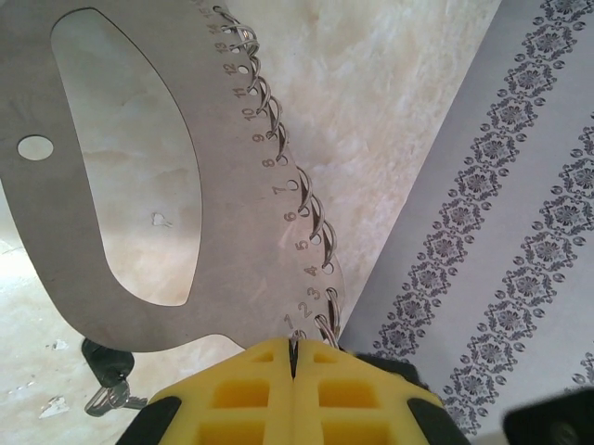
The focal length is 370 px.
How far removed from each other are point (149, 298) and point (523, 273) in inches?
22.02

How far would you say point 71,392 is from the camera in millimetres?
197

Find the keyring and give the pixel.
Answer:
(243, 185)

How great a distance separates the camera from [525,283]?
0.554m

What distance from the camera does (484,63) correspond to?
0.608 metres

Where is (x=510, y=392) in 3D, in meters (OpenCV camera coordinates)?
(0.336, 0.256, 0.552)

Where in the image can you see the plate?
(237, 241)

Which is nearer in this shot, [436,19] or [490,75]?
[436,19]

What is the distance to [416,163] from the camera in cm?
52.4

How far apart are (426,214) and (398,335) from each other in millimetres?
217

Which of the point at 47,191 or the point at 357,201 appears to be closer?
the point at 47,191

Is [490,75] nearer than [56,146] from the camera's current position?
No

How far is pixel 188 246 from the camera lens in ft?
0.731

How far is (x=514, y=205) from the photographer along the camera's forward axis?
57.0 cm

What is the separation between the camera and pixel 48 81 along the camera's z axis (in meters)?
0.129

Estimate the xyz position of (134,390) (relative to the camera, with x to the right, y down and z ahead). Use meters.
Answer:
(-0.103, 0.109, 0.238)

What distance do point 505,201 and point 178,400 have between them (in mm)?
633

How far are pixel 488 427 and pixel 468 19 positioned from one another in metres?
0.588

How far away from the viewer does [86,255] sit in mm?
167
